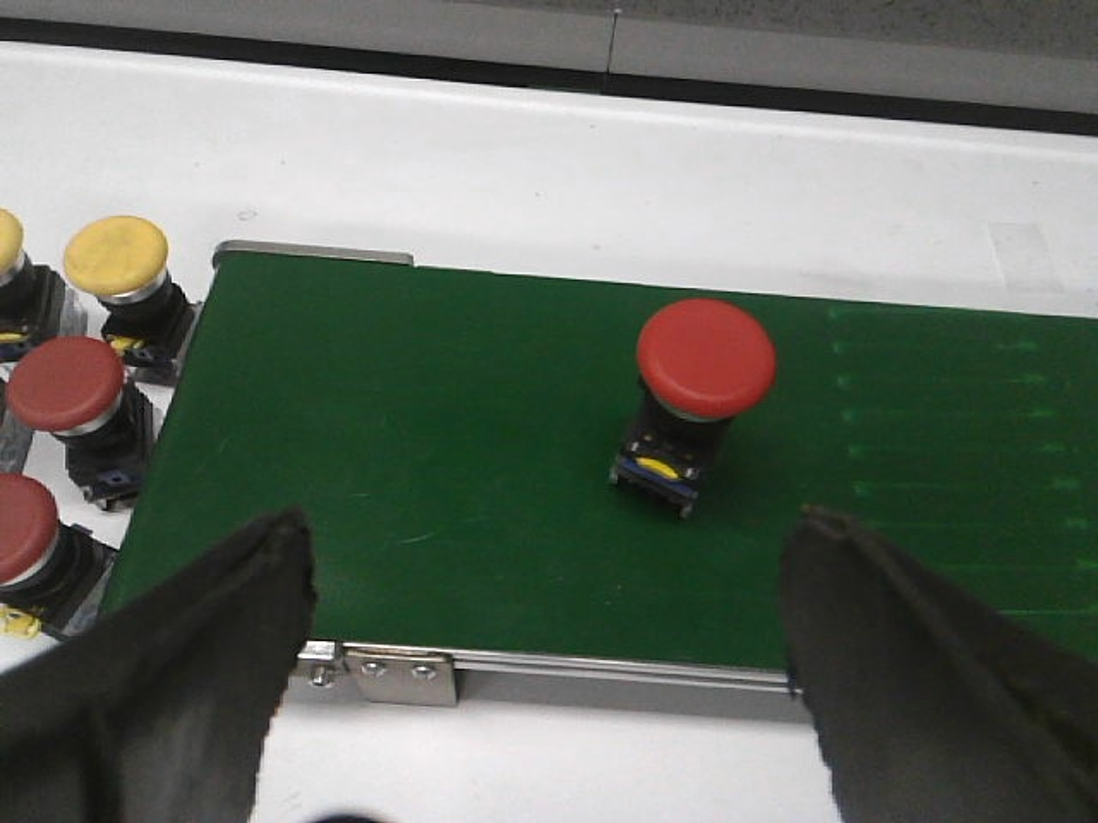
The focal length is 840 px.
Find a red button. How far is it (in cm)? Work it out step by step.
Pixel: (707, 359)
Edge pixels: (639, 359), (774, 359)
Apparent size = 774 - 639 = 135 px
Physical size ≈ 3.7 cm
Depth = focal length × physical size / apparent size = 840 × 3.7 / 135 = 23.0 cm
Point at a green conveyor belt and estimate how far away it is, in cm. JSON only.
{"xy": [440, 412], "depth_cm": 30.2}
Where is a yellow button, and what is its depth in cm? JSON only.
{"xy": [115, 256], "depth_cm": 32.2}
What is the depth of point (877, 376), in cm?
31.8
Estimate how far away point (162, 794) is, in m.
0.08
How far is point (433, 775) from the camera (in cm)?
30.3
